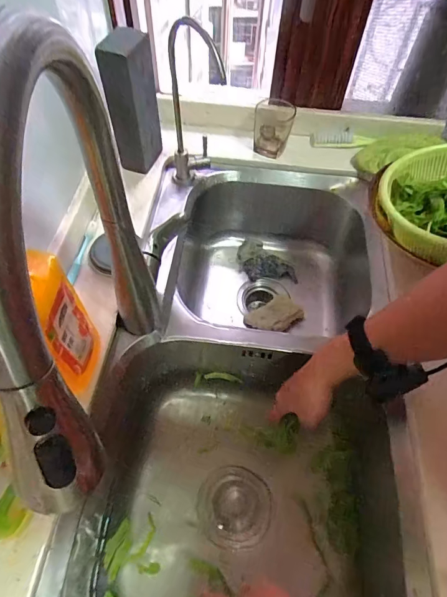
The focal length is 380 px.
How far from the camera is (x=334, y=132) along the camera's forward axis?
0.705 metres

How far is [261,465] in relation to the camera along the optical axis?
59.7cm

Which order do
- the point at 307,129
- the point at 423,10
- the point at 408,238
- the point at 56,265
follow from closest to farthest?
the point at 56,265, the point at 408,238, the point at 423,10, the point at 307,129

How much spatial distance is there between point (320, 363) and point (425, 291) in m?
0.140

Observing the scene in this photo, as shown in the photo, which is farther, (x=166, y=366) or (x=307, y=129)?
(x=307, y=129)

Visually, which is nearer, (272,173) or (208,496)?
(208,496)

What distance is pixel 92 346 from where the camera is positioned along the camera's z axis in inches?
18.13

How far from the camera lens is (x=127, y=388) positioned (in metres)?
0.595

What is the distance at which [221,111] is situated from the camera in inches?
27.98

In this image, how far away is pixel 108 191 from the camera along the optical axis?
33.4cm

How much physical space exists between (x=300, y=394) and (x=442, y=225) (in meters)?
0.303

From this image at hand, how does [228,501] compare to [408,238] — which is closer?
[408,238]

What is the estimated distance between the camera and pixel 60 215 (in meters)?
0.523

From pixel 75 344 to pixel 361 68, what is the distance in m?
0.650

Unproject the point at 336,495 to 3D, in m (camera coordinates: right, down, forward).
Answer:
(0.170, 0.295, 0.566)

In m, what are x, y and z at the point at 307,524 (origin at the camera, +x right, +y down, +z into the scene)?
(0.123, 0.331, 0.553)

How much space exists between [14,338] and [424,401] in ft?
1.533

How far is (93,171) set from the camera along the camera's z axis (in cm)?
31.1

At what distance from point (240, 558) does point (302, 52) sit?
0.855m

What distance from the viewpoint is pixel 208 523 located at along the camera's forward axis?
0.557 meters

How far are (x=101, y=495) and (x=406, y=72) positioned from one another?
836mm

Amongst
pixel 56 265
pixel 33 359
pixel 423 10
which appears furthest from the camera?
pixel 423 10

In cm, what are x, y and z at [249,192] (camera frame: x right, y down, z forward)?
(5.1, -20.6, 72.9)
